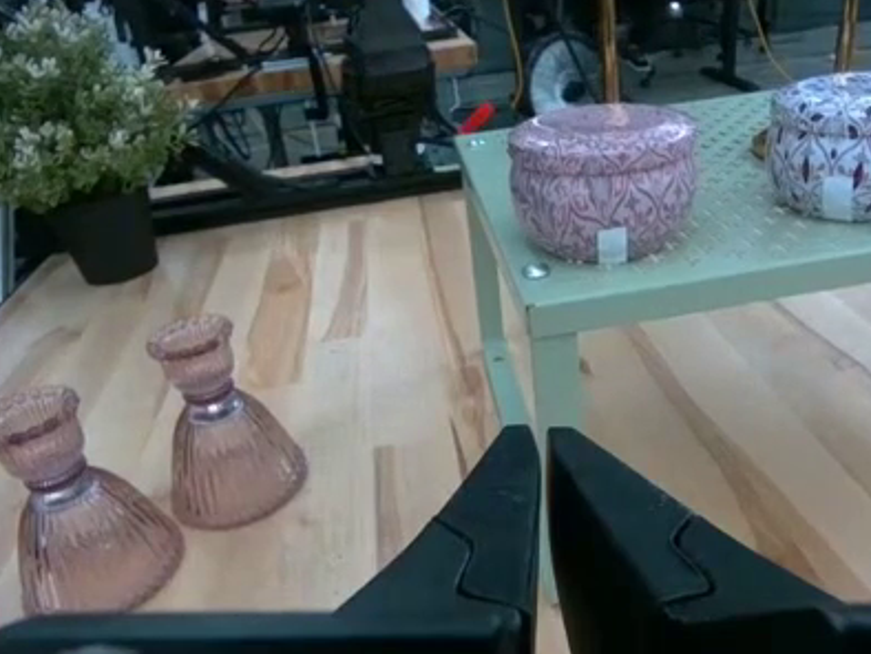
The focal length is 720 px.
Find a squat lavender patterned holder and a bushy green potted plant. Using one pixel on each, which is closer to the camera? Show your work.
Squat lavender patterned holder: pixel (604, 157), depth ≈ 21.5 cm
Bushy green potted plant: pixel (58, 135), depth ≈ 51.4 cm
Comparison: 21.5 < 51.4
Answer: squat lavender patterned holder
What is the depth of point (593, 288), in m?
0.224
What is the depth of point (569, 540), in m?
0.089
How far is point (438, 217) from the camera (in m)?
0.666
